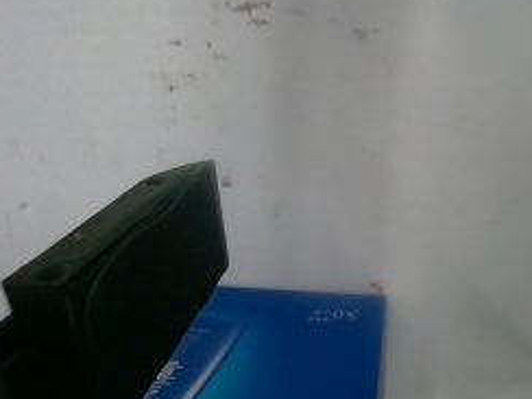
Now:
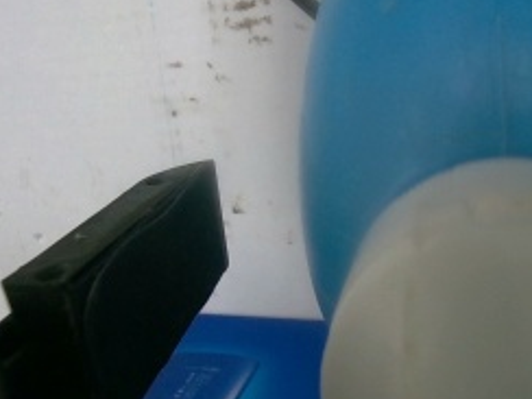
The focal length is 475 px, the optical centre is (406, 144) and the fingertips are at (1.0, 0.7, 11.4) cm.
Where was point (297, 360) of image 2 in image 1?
[284, 327]
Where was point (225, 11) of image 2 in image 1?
out of view
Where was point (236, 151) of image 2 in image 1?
[230, 126]
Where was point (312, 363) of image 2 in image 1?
[298, 331]
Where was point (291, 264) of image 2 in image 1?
[277, 237]
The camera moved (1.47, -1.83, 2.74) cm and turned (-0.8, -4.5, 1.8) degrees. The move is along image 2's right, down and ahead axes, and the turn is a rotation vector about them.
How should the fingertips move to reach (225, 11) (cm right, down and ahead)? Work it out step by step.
In image 1: out of view, so can't triangulate
Depth ≈ 29.1 cm
Right of the camera = (x - centre x) × depth / focal length = (225 - 406) × 29.1 / 475 = -11.1 cm
Down from the camera = (y - centre y) × depth / focal length = (11 - 144) × 29.1 / 475 = -8.1 cm
From the fingertips = (right, down, depth) - fingertips = (-11.1, -8.1, 29.1) - (1.0, 0.7, 11.4) = (-12.1, -8.8, 17.7) cm
Between the fingers? no
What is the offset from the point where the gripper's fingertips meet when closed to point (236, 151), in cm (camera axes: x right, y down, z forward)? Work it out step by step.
In image 1: (230, 126)
Lens distortion: small
Corrected for the turn = (230, 126) rotated by (0.8, 4.5, -1.8) degrees = (271, 125)
Parallax in x = 271 - 236 = 35 px
Pixels from centre = 271 - 406 = -135 px
Depth = (focal length × move right - pixels from centre × move ahead) / parallax = (475 × 1.47 - (-135) × 2.74) / 35 = (698.25 - (-369.9)) / 35 = 1068.15 / 35 = 30.5 cm
Right of the camera = (x - centre x) × depth / focal length = (236 - 406) × 30.5 / 475 = -10.9 cm
Down from the camera = (y - centre y) × depth / focal length = (151 - 144) × 30.5 / 475 = 0.4 cm
From the fingertips = (right, down, depth) - fingertips = (-10.9, 0.4, 30.5) - (1.0, 0.7, 11.4) = (-11.9, -0.3, 19.1) cm
Between the fingers? no
